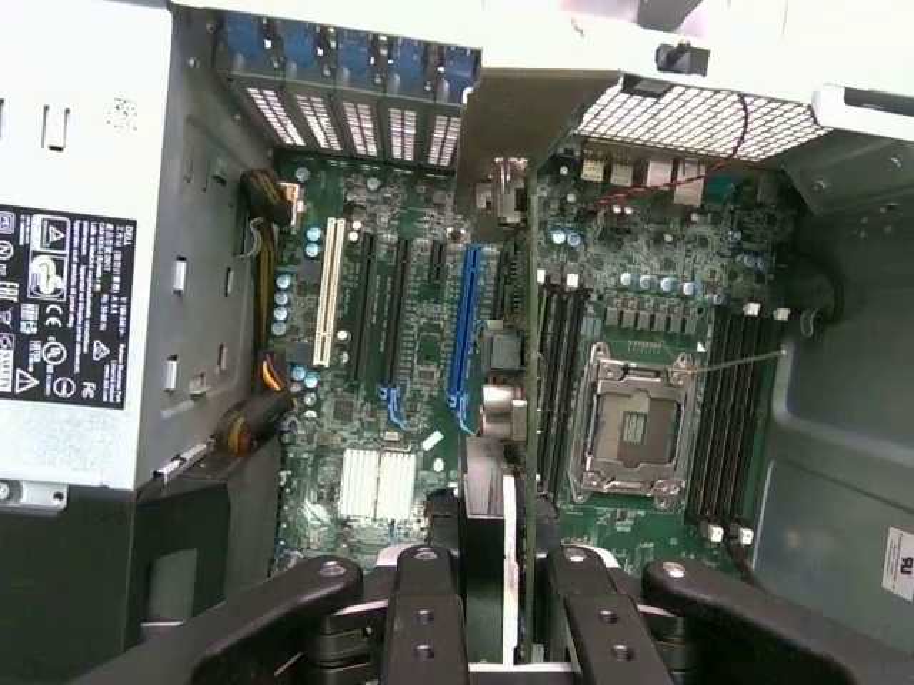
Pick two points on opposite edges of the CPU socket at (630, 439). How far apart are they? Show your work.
Physical size ≈ 8.3 cm
Opposite edges: (623, 493), (640, 364)
Size in pixels = √((640 − 623)² + (493 − 364)²) = 130 px
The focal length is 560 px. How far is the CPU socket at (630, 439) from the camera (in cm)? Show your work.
Depth = focal length × physical size ÷ size in pixels = 560 × 8.3 ÷ 130 = 35.8 cm
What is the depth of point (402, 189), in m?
0.336
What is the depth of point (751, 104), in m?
0.242
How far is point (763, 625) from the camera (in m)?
0.085
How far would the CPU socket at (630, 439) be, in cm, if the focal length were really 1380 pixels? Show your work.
Depth = focal length × physical size ÷ size in pixels = 1380 × 8.3 ÷ 130 = 88.1 cm
